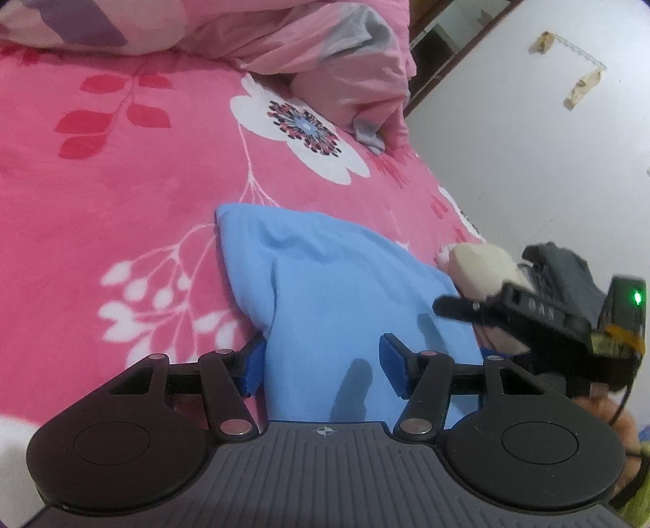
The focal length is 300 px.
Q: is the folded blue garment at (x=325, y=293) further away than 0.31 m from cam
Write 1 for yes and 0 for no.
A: 0
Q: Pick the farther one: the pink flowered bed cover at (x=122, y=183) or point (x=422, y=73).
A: Farther: point (x=422, y=73)
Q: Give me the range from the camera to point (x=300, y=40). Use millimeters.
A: Looks like 377 mm.
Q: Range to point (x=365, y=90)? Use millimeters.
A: 452 mm, roughly.
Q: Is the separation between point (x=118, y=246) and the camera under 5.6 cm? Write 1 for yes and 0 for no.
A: 0
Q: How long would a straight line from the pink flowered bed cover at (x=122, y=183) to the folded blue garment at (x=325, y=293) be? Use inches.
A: Estimated: 5.8 in.
